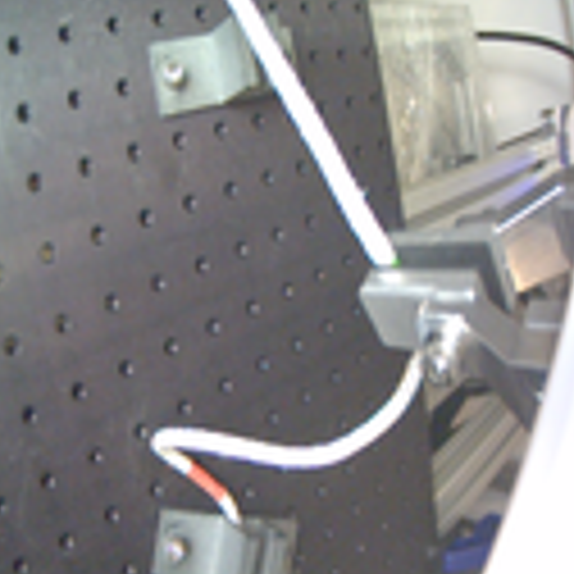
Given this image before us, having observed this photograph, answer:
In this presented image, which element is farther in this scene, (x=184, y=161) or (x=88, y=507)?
(x=184, y=161)

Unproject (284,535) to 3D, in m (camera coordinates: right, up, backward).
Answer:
(-0.001, -0.106, -0.259)

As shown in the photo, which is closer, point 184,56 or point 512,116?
point 184,56

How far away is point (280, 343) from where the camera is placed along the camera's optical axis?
0.891 ft

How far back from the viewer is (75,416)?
0.668ft

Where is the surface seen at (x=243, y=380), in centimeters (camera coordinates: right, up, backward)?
(-2.4, -3.8, -25.8)

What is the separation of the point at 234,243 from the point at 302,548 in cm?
14.9

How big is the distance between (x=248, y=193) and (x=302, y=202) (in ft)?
0.123

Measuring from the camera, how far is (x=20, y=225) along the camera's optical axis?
0.188m

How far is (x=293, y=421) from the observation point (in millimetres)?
279

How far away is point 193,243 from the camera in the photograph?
9.41 inches

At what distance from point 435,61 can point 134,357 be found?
1.604 ft

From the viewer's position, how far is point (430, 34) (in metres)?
0.555

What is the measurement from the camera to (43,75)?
191mm

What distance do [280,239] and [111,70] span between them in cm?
11.6

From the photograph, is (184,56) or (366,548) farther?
(366,548)

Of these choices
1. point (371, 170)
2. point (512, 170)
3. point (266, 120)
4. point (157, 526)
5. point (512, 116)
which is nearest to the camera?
point (157, 526)

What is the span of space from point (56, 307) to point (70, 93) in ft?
0.248

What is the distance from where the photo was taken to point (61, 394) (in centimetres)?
20.0

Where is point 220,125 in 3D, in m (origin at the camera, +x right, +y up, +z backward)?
(-0.035, 0.065, -0.250)

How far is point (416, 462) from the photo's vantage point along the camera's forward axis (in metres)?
0.349

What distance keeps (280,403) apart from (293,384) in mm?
12

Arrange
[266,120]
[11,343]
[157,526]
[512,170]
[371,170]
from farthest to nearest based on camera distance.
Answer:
1. [512,170]
2. [371,170]
3. [266,120]
4. [157,526]
5. [11,343]
